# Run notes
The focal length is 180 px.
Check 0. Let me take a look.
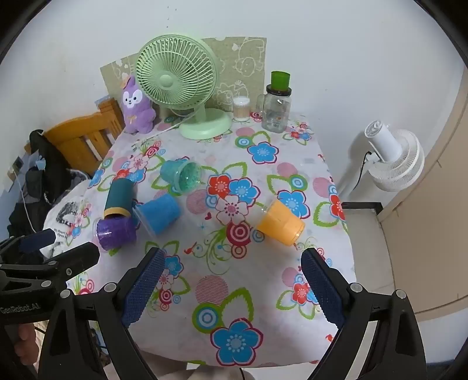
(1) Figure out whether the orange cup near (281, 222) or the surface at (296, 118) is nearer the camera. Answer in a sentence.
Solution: Of the surface at (296, 118) and the orange cup near (281, 222), the camera is closer to the orange cup near (281, 222).
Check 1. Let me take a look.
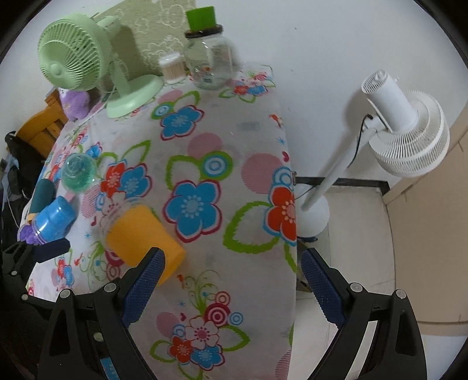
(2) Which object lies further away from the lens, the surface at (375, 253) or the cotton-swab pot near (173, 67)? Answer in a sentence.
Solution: Checking the surface at (375, 253) against the cotton-swab pot near (173, 67), the farther from the camera turns out to be the surface at (375, 253).
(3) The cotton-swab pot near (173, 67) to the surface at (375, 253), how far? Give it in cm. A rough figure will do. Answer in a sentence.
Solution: A string stretched from the cotton-swab pot near (173, 67) to the surface at (375, 253) would measure 128 centimeters.
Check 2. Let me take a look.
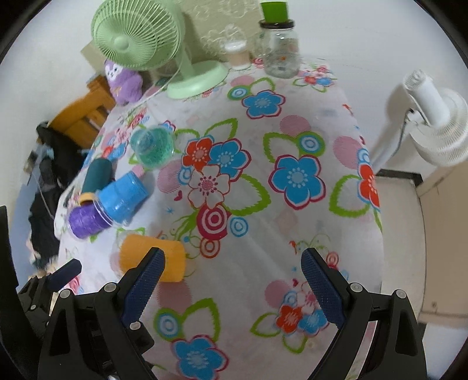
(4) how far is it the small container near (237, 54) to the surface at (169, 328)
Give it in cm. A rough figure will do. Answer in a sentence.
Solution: The actual distance between the small container near (237, 54) and the surface at (169, 328) is close to 57 centimeters.
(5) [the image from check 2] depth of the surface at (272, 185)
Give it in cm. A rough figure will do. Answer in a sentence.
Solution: By my estimate, the surface at (272, 185) is 24 centimeters from the camera.
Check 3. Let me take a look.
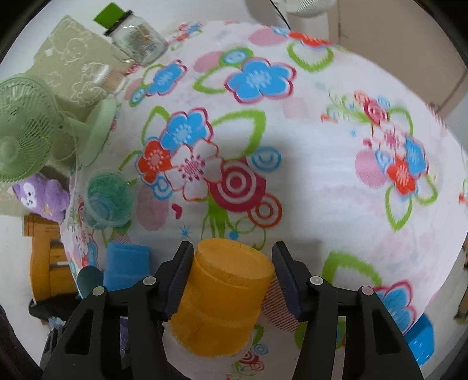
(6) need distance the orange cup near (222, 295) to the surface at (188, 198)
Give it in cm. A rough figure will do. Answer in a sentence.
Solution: Between the orange cup near (222, 295) and the surface at (188, 198), the distance is 12 centimeters.
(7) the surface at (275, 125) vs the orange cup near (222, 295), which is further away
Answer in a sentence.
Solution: Given the surface at (275, 125) and the orange cup near (222, 295), the farther one from the lens is the surface at (275, 125).
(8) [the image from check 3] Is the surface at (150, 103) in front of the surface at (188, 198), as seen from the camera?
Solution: No
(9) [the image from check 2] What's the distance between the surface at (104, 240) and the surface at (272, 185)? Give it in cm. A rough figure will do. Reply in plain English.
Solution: Straight-line distance, the surface at (104, 240) to the surface at (272, 185): 33 centimeters.
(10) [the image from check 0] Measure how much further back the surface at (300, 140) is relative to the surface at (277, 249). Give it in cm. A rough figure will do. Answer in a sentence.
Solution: The additional distance from the camera to the surface at (300, 140), beyond the surface at (277, 249), is 18 centimeters.
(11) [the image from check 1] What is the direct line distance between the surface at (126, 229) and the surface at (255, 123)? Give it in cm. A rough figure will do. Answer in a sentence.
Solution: Measured in 3D, the distance from the surface at (126, 229) to the surface at (255, 123) is 24 centimeters.
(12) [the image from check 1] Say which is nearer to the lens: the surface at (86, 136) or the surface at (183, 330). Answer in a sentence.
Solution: In the comparison between the surface at (86, 136) and the surface at (183, 330), the closer to the camera is the surface at (183, 330).
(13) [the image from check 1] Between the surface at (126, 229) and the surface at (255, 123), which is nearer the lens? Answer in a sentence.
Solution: Measured from the camera, the closer of the surface at (255, 123) and the surface at (126, 229) is the surface at (126, 229).
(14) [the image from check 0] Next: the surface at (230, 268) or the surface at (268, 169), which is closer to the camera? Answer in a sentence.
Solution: Between the surface at (230, 268) and the surface at (268, 169), the one that comes first in depth is the surface at (230, 268).
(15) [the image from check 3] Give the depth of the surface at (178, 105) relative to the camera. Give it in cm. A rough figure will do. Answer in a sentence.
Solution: The z-distance from the camera to the surface at (178, 105) is 22 centimeters.
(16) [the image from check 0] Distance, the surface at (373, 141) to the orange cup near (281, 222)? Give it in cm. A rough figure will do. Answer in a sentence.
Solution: The distance of the surface at (373, 141) from the orange cup near (281, 222) is about 53 centimeters.
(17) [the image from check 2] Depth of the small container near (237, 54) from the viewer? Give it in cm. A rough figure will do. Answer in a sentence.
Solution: The estimated depth of the small container near (237, 54) from the camera is 34 centimeters.
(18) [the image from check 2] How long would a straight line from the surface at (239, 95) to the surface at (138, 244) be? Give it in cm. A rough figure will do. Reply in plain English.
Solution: Straight-line distance, the surface at (239, 95) to the surface at (138, 244): 34 centimeters.
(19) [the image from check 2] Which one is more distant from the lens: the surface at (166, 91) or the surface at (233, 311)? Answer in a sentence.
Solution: As for the surface at (166, 91) and the surface at (233, 311), the farther away is the surface at (166, 91).
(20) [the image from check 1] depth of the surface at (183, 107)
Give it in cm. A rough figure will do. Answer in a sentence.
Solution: The surface at (183, 107) has a depth from the camera of 32 centimeters.
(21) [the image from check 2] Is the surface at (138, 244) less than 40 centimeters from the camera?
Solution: Yes
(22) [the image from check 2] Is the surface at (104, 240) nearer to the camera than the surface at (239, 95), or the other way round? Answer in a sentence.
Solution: Of the surface at (239, 95) and the surface at (104, 240), the shallower in depth is the surface at (104, 240).
